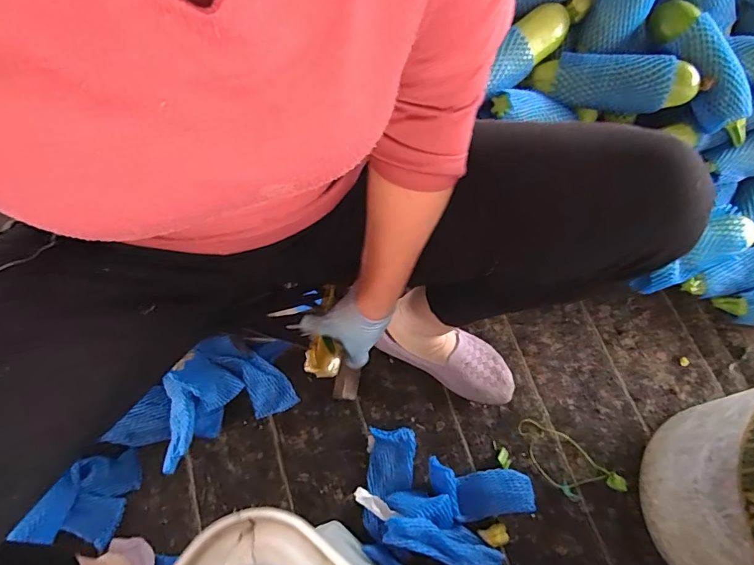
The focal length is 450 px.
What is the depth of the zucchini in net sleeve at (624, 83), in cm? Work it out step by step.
Endpoints: (528, 82), (700, 86)
Actual size ≈ 26.4 cm
Apparent size = √((700 - 528)² + (86 - 82)²) = 172 px
Distance = focal length × actual size / apparent size = 450 × 26.4 / 172 = 69.1 cm
